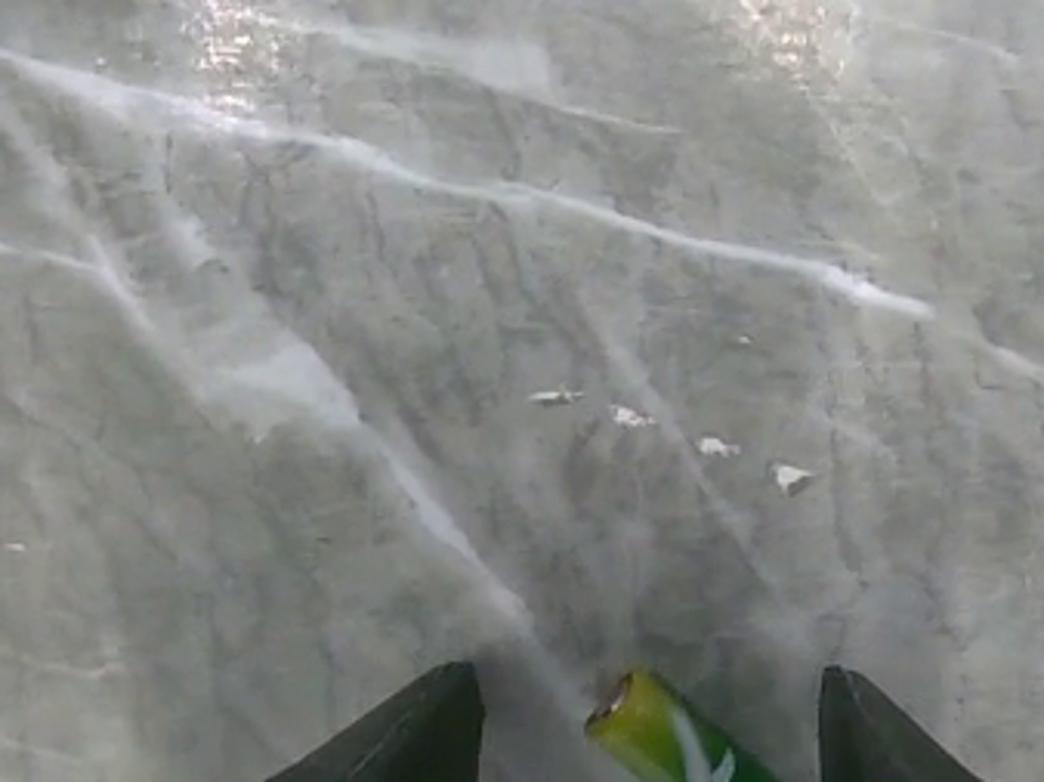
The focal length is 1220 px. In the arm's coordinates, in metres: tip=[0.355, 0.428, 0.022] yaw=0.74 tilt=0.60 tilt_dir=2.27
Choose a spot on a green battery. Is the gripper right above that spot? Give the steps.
Green battery: at (650, 727)
Where the gripper would land: (641, 699)
Error right in the picture: about 0.001 m
Error up in the picture: about -0.002 m
Picture right, in the arm's axes = (cos(yaw), sin(yaw)) = (cos(0.74), sin(0.74)) = (0.738, 0.674)
Picture up, in the arm's axes = (-sin(yaw), cos(yaw)) = (-0.674, 0.738)
Move = error right * picture right + error up * picture up = 0.001 * (0.738, 0.674) + (-0.002) * (-0.674, 0.738) = (0.002, -0.001) m
Target = tip + move = (0.355, 0.428) + (0.002, -0.001) = (0.357, 0.427) m
Distance to move = sqrt(0.002^2 + (-0.001)^2) = 0.002 m
Lined up (within 0.02 m)? 0.002 < 0.02, so yes
